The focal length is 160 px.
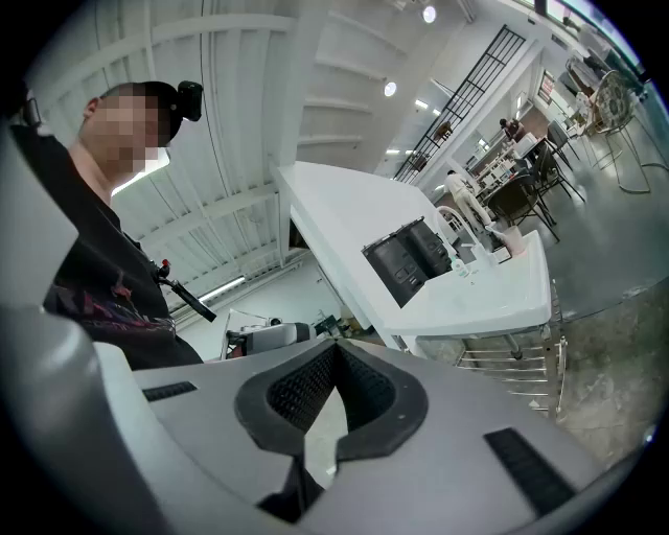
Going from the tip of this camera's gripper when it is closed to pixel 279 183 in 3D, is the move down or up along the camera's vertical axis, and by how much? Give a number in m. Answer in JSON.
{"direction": "up", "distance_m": 1.042}

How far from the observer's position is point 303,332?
177mm

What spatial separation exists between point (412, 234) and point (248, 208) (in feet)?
8.342

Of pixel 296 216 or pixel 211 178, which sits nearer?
pixel 211 178

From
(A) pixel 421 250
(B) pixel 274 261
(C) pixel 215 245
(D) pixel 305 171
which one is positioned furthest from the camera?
(B) pixel 274 261

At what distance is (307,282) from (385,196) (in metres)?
3.316

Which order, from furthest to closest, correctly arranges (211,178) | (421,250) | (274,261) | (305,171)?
(274,261) → (305,171) → (421,250) → (211,178)

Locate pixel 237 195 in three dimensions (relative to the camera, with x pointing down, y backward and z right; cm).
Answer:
(-90.7, -186.8, -134.1)

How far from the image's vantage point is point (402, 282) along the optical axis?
1726mm

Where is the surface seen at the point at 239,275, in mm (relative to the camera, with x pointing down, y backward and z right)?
(316, -3526, -2357)

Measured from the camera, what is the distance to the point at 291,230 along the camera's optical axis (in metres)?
3.387

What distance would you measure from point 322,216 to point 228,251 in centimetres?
203.6

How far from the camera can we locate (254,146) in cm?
145.9

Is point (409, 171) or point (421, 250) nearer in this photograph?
point (421, 250)

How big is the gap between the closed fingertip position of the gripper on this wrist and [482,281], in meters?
0.818

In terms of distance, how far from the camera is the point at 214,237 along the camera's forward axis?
2.279 m

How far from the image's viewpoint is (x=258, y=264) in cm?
407.4

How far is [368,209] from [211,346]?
5333 mm

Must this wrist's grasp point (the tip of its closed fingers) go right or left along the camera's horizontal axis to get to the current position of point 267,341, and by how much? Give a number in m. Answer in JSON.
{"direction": "left", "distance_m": 0.075}

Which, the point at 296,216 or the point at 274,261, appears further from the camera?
the point at 274,261

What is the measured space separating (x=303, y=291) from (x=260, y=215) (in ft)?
9.202

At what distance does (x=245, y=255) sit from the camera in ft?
10.881

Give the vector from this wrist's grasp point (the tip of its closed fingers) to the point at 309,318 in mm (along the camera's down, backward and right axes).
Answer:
(1601, -4410, -775)

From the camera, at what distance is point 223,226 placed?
219.4cm

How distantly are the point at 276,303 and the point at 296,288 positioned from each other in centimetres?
74.4

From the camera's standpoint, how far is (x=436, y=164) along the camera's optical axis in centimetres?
443.7

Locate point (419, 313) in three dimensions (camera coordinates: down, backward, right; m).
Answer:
(0.267, -0.744, 0.431)
